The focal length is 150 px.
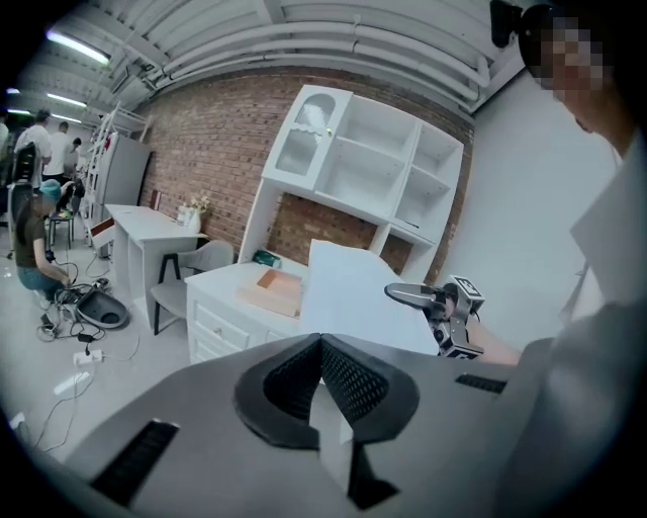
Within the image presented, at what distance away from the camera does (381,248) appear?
28.83 inches

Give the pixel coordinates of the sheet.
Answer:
[354, 294]

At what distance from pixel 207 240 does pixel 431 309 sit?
1.53m

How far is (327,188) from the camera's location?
0.94 m

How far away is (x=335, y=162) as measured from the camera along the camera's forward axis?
0.90m

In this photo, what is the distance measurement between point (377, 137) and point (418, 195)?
482 millimetres

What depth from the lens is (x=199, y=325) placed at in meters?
0.52

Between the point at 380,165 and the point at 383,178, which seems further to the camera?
the point at 383,178

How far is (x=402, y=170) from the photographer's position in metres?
0.67

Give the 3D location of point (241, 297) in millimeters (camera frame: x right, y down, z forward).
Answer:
(-296, 144, 528)

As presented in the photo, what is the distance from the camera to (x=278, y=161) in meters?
0.71

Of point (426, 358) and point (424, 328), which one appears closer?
point (426, 358)

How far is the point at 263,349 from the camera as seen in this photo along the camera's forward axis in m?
0.08

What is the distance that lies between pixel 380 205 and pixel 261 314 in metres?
0.90

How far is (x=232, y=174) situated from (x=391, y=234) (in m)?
1.33

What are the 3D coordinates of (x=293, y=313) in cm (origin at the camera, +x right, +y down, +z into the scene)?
(-9.9, 19.9, 54.8)

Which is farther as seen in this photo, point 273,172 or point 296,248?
point 296,248

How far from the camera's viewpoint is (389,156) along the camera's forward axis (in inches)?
25.70
